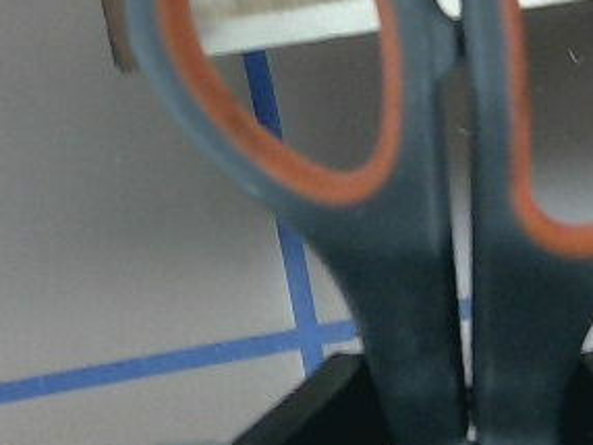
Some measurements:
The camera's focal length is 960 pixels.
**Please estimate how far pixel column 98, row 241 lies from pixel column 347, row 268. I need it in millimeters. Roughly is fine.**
331mm

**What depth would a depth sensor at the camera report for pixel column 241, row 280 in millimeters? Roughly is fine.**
435mm

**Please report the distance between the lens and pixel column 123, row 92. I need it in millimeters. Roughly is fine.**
424mm

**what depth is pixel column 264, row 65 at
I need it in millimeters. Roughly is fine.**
421mm

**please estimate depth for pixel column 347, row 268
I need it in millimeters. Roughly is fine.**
116mm

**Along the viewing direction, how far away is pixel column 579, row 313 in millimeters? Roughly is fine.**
115mm

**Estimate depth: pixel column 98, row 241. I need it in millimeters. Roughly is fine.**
434mm

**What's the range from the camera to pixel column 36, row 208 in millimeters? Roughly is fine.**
432mm

